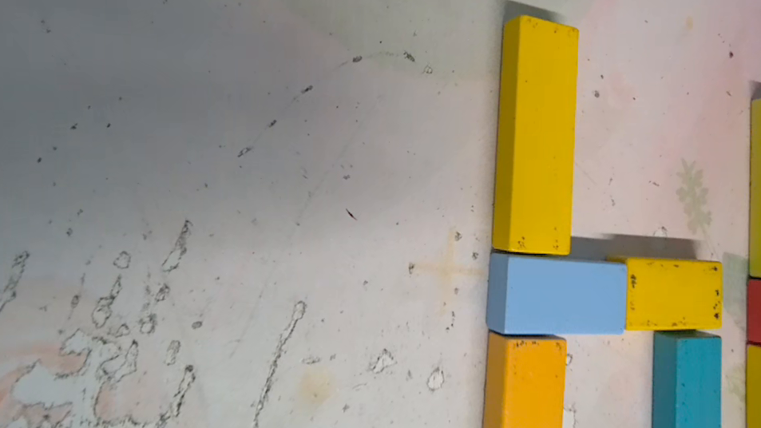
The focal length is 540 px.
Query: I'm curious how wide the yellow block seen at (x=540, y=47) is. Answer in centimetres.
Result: 3.2 centimetres
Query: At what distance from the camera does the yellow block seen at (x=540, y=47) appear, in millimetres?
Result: 219 millimetres
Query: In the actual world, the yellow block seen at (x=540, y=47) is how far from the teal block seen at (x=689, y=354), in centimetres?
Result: 14.7 centimetres
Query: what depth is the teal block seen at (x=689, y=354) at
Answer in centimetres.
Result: 24.6 centimetres
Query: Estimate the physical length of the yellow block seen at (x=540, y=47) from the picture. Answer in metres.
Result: 0.088 metres
